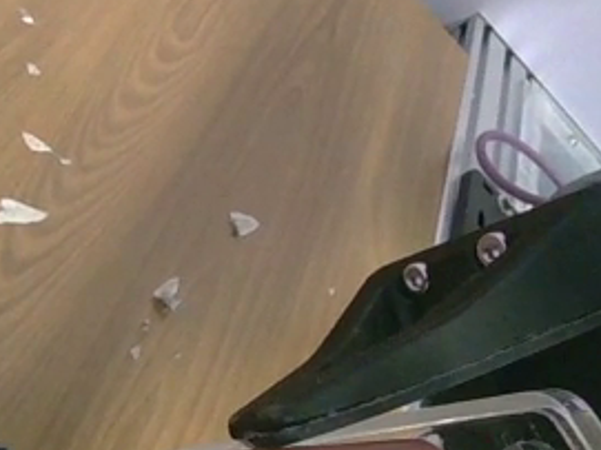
Prompt: Give me the depth of the surface at <424, 207>. (Unit: millimetres) A rough figure will do.
Response: The camera sees the surface at <424, 207> at a depth of 537mm.

Prompt: Measure the straight-line distance from the surface at <167, 291> to the surface at <182, 96>. (Unit: millimetres) A rough figure will do.
Response: The 3D distance between the surface at <167, 291> and the surface at <182, 96> comes to 107mm.

Prompt: In three-dimensional space, how far apart are the surface at <451, 313> and the surface at <47, 322>? (Unit: millimetres) A rough figure will do.
Response: The real-world distance between the surface at <451, 313> and the surface at <47, 322> is approximately 201mm.

Prompt: Please tell me the depth of the surface at <324, 287> as seen from the camera. (Unit: millimetres) A rough figure will do.
Response: The surface at <324, 287> is at a depth of 431mm.

Prompt: Tell me how far into the scene the surface at <562, 353> sits, measured from the camera. (Unit: millimetres) A rough figure will do.
Response: The surface at <562, 353> appears at a camera distance of 174mm.

